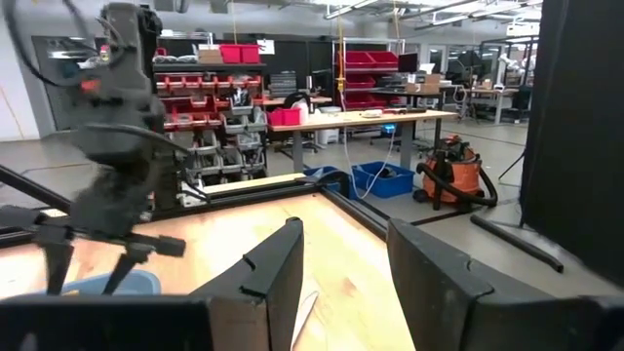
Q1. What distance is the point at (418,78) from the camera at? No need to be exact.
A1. 3.8 m

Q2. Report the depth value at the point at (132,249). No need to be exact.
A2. 0.4 m

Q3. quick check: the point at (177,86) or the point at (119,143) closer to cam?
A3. the point at (119,143)

